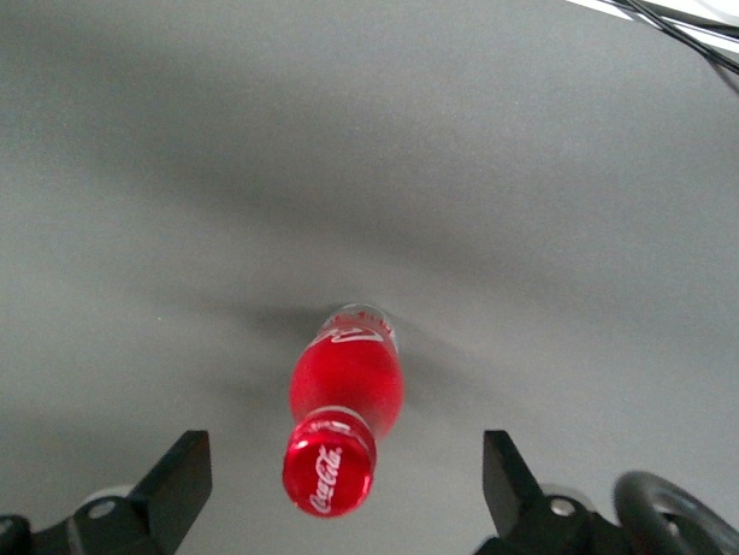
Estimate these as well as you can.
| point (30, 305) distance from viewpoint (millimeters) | 309 |
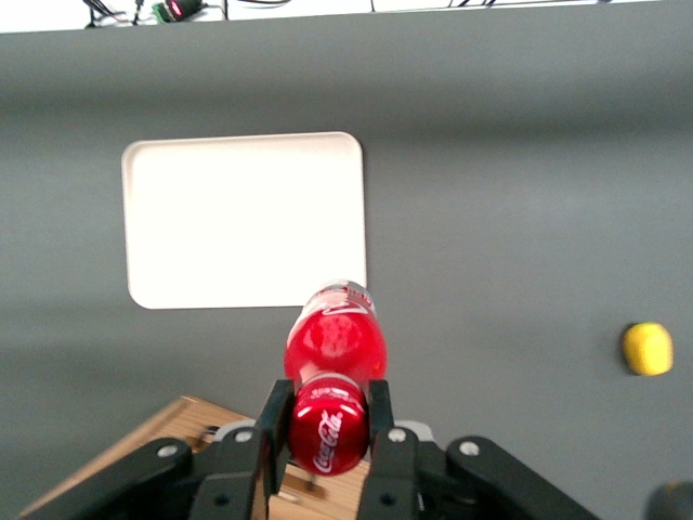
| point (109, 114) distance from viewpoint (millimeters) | 657 |
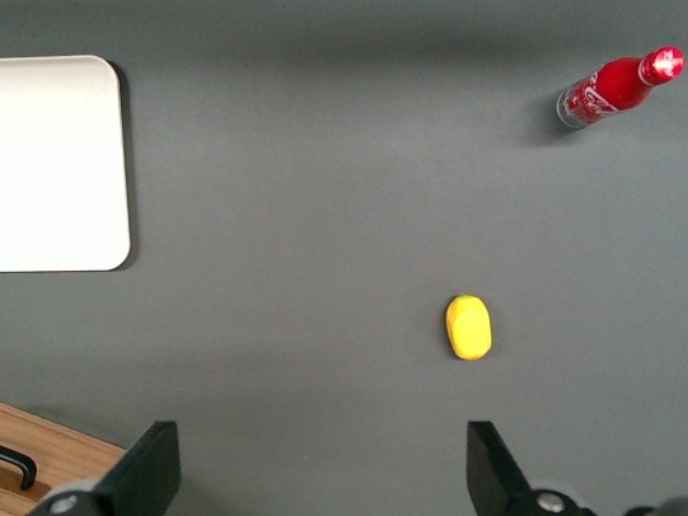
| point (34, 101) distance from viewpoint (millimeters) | 612 |
